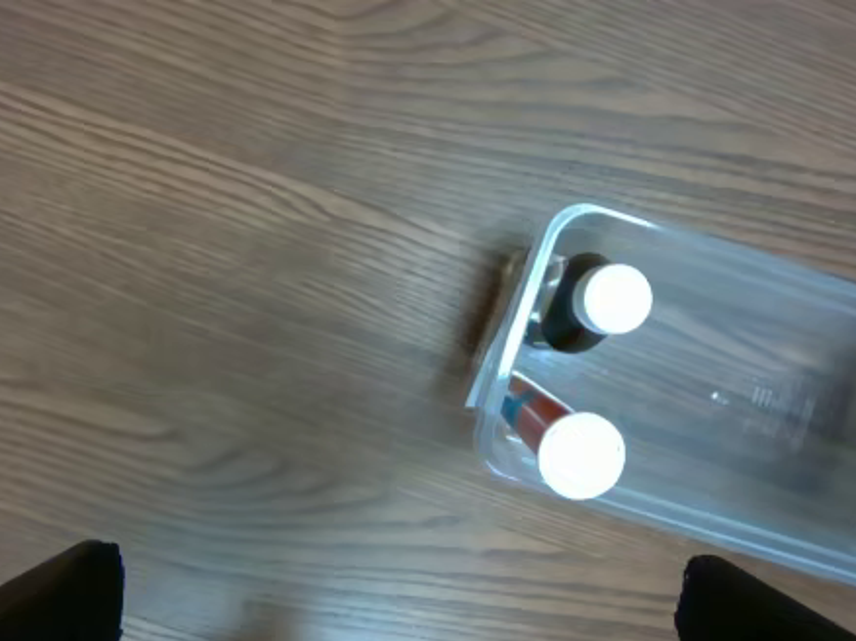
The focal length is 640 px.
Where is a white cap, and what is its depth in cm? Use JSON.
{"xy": [581, 456], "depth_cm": 24.6}
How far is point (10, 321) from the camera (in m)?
0.37
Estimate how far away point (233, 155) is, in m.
0.37
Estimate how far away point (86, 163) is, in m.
0.36
